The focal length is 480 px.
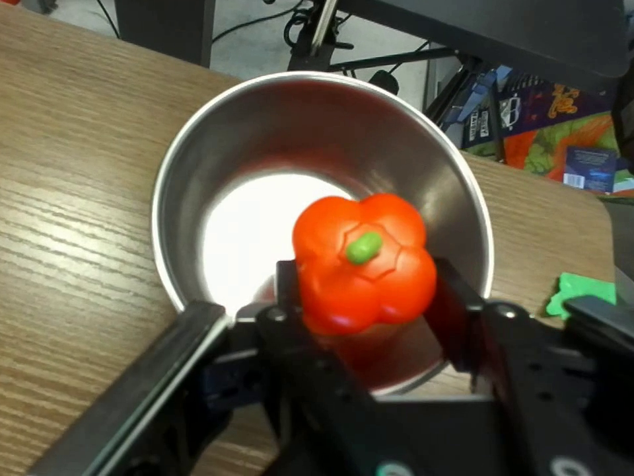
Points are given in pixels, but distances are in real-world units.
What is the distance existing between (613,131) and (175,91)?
0.830m

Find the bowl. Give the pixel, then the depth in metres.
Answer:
(287, 116), 0.204 metres

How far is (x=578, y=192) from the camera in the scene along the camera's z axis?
0.269m

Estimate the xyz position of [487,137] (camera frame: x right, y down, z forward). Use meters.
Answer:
(0.354, -0.211, 1.044)

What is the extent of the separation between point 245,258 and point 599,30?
270 millimetres

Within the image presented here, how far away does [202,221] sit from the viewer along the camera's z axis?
20.4 centimetres

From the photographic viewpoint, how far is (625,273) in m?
1.009

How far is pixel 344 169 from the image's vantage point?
0.227 metres

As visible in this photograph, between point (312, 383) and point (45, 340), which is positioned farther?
point (45, 340)

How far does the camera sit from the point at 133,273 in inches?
7.68

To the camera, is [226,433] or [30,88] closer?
[226,433]

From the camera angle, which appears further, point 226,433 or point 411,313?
point 226,433

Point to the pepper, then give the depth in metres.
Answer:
[351,297], 0.149 metres

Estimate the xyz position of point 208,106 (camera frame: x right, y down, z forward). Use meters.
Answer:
(-0.040, -0.048, 0.176)

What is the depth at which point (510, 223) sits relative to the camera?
0.251 meters

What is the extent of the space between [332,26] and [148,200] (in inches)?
5.97

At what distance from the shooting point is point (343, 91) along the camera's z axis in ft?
0.647

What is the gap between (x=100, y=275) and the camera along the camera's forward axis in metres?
0.191
